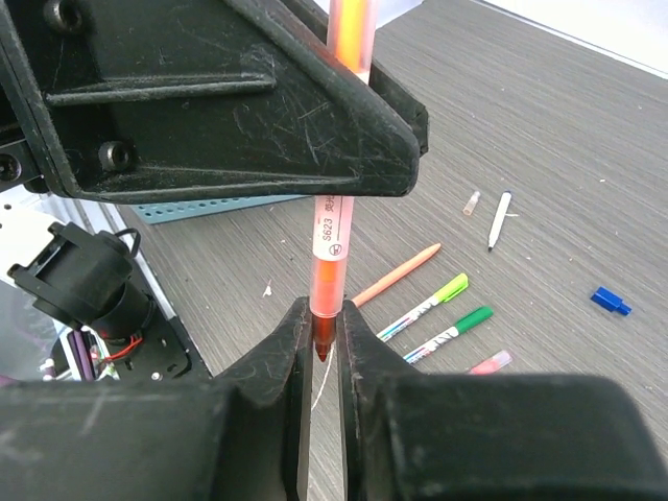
If I crop the image to keep only what lies right of the gripper, will the white pen seen at (504,203) still be in the crop?
Yes
If the image were rotated 180 degrees, which side of the light green pen seen at (457,284) would the blue cap seen at (603,297) be on, left or right?
Left
Treating the picture as a map oriented with north at the top, which is further south: the white pen seen at (504,203) or the blue cap seen at (603,297)?
The blue cap
From the camera's angle, does the blue cap seen at (603,297) head right if it's pushed away from the light green pen seen at (457,284)?
Yes
If the gripper moved sideways into the white pen seen at (504,203), which side of the gripper, right or left, would lead into the contact, as the camera sees it?
Right
